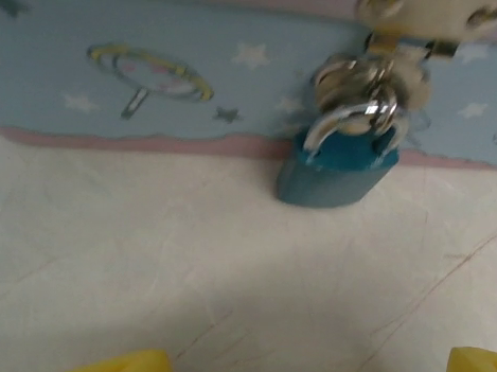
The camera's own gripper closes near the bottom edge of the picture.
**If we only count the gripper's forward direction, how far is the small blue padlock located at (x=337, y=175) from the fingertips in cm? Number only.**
2.1

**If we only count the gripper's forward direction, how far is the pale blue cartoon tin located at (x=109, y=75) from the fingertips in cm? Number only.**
1.1

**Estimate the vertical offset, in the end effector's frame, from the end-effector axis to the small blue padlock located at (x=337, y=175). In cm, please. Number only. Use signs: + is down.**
-3.9

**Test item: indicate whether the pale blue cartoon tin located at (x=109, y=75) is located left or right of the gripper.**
left

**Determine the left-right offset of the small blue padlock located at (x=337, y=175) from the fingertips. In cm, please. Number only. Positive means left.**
-0.7

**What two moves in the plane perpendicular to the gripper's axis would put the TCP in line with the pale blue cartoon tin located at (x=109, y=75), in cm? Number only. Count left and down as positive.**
[3.6, -6.2]

